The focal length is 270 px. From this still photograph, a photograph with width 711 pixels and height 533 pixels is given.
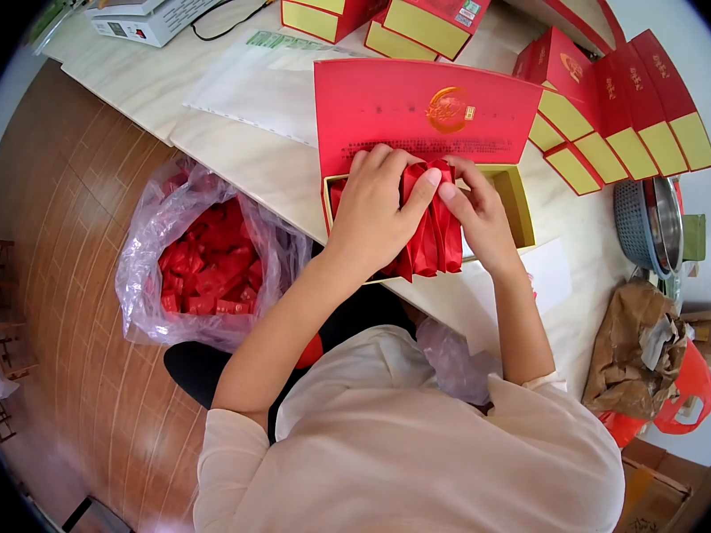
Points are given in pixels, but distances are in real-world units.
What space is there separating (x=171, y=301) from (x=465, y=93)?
827mm

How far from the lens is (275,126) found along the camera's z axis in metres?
0.330

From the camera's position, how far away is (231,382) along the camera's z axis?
25.0cm

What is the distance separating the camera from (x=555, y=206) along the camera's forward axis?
393 millimetres

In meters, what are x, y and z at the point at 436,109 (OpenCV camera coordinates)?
(0.079, -0.158, 0.232)

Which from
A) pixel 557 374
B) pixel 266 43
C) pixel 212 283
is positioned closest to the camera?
pixel 557 374

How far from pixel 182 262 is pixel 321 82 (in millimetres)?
691

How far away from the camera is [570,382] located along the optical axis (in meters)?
0.390

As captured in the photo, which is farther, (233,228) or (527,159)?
(233,228)

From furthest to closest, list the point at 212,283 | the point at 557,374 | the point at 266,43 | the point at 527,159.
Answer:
the point at 212,283, the point at 527,159, the point at 266,43, the point at 557,374

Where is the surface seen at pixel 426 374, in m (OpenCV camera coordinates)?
(0.128, 0.199, 0.462)

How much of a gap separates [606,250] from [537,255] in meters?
0.254

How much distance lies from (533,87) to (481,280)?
0.276 meters

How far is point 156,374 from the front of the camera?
2.899 ft

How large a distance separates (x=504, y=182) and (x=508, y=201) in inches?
1.14

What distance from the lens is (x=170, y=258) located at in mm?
688

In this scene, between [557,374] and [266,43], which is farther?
[266,43]

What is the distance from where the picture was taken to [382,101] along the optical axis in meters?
0.222

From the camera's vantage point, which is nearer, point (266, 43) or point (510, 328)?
point (510, 328)

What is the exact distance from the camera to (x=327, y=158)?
0.847ft

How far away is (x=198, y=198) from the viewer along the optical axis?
512 mm

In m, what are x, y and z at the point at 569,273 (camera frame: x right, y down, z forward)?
(0.394, 0.012, 0.392)

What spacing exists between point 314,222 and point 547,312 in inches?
16.22
